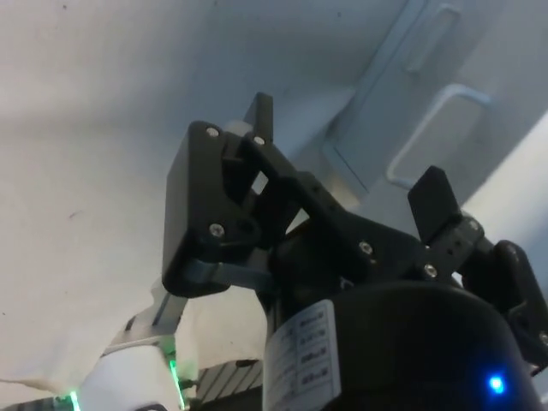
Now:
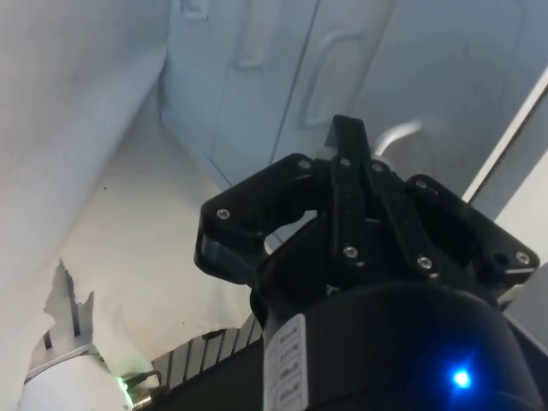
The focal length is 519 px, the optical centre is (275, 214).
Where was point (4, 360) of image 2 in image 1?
[97, 328]
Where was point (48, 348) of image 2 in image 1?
[126, 330]
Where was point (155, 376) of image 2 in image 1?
[195, 387]
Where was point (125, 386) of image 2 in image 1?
[178, 387]
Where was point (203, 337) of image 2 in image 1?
[236, 363]
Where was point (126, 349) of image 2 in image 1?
[191, 351]
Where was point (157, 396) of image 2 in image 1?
[192, 406]
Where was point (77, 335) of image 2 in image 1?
[154, 325]
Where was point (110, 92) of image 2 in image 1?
[303, 113]
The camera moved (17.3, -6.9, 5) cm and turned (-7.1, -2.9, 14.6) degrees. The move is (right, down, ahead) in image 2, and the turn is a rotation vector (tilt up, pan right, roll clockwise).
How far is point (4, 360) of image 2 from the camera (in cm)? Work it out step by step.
Same point in image 1: (97, 328)
Lens distortion: small
With the camera's turn undone = (97, 328) rotated by (7.1, 2.9, -14.6) degrees = (154, 298)
Disparity in x = 154 - 4 = 150 px
Pixels from centre = 154 - 275 = -121 px
Depth = (focal length · move right - pixels from centre · move ahead) / disparity = (519 · 17.3 - (-121) · 5) / 150 = (8978.7 - (-605)) / 150 = 9583.7 / 150 = 63.9 cm
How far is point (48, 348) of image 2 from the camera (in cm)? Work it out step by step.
Same point in image 1: (126, 330)
Lens distortion: small
With the camera's turn undone = (126, 330) rotated by (7.1, 2.9, -14.6) degrees = (182, 293)
Disparity in x = 182 - 48 = 134 px
Pixels from centre = 182 - 275 = -93 px
Depth = (focal length · move right - pixels from centre · move ahead) / disparity = (519 · 17.3 - (-93) · 5) / 134 = (8978.7 - (-465)) / 134 = 9443.7 / 134 = 70.5 cm
